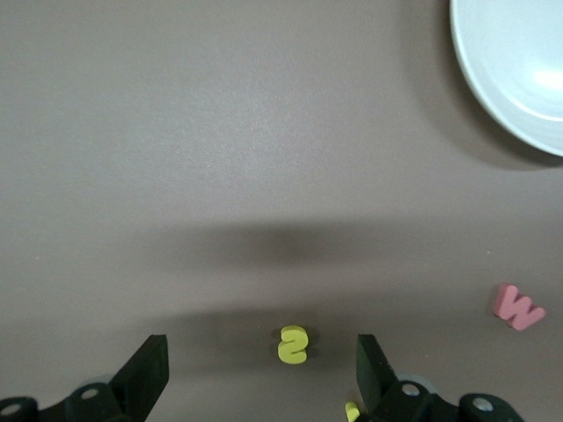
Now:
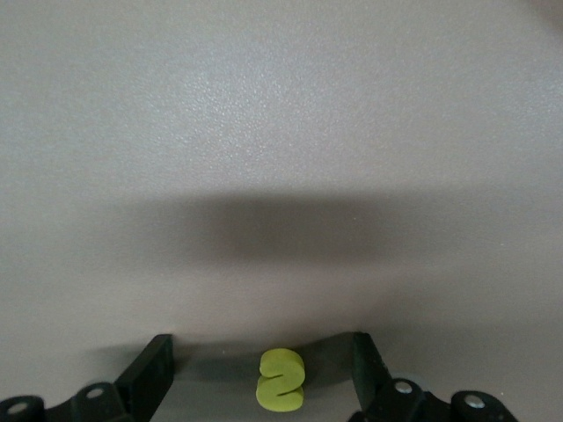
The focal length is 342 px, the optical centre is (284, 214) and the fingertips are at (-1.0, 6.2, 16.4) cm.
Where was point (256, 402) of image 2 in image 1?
[276, 359]
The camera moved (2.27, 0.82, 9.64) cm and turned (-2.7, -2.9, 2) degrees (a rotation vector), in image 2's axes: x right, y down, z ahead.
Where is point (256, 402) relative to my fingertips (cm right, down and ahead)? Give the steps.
Match in image 1: (276, 359)
Lens distortion: small
Without the rotation = (276, 359) rotated by (2.7, 2.9, -2) degrees = (298, 340)
Shift in y = 340 - 402 = -62 px
Pixels from centre = 340 - 214 = 126 px
Depth = (focal length * move down - pixels from centre * move ahead) / shift = (342 * 0.82 - 126 * 9.64) / (-62) = (280.44 - 1214.64) / (-62) = -934.2 / (-62) = 15.1 cm
Right of the camera = (x - centre x) * depth / focal length = (256 - 284) * 15.1 / 342 = -1.2 cm
Down from the camera = (y - centre y) * depth / focal length = (402 - 214) * 15.1 / 342 = 8.3 cm
Offset = (right, down, depth) - fingertips = (-1.2, 8.3, 15.1) - (-1.0, 6.2, 16.4) = (-0.2, 2.1, -1.3) cm
Is that point where the fingertips would close? no
